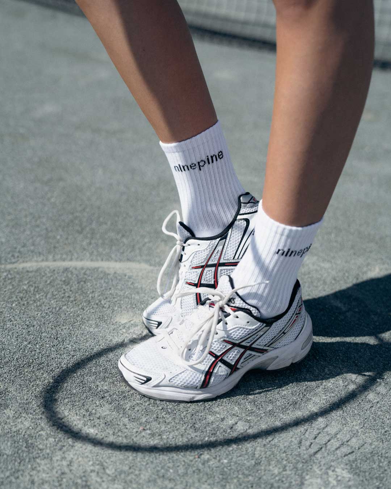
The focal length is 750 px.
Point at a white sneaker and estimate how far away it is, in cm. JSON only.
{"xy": [216, 347], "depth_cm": 97.3}
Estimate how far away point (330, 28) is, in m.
0.81
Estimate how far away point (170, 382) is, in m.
0.96
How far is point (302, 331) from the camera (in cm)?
102.4
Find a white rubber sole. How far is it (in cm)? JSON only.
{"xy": [232, 380], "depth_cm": 98.3}
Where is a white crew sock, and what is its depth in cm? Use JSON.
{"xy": [272, 262], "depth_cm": 93.3}
